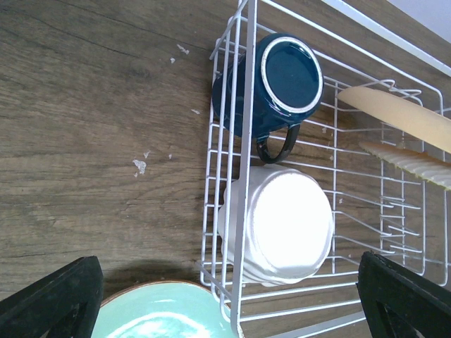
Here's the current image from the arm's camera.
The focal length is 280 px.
Operator: From the wrist camera's view, if the gripper slides right, is it moving away from or toward the dark blue mug seen at (278,84)?
Robot: toward
Operator: Does moving the pale wavy-edged plate seen at (412,163) to the image centre require decreasing its x-coordinate?
Robot: yes
